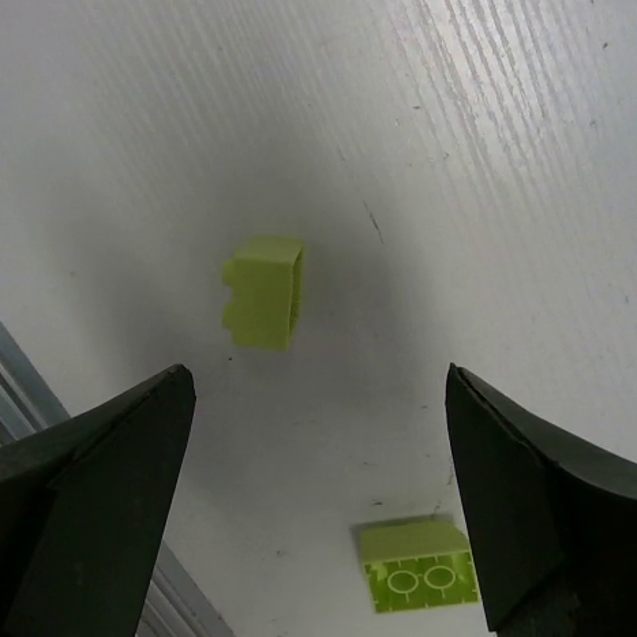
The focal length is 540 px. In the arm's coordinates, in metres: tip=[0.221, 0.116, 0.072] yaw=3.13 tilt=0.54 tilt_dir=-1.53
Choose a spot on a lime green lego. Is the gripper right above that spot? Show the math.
Lime green lego: pixel (418, 565)
Where the gripper would land: (330, 307)
Offset right in the image ≈ 0.038 m
Offset up in the image ≈ -0.110 m
Image right, in the arm's axes = (cos(yaw), sin(yaw)) = (cos(3.13), sin(3.13)) = (-1.000, 0.012)
Image up, in the arm's axes = (-sin(yaw), cos(yaw)) = (-0.012, -1.000)
Move = offset right × image right + offset up × image up = 0.038 × (-1.000, 0.012) + (-0.110) × (-0.012, -1.000) = (-0.037, 0.110) m
New position = tip + move = (0.221, 0.116) + (-0.037, 0.110) = (0.184, 0.226) m
Length of the move = √((-0.037)² + 0.110²) = 0.116 m
Lined up (within 0.02 m)? 0.116 ≥ 0.02, so no
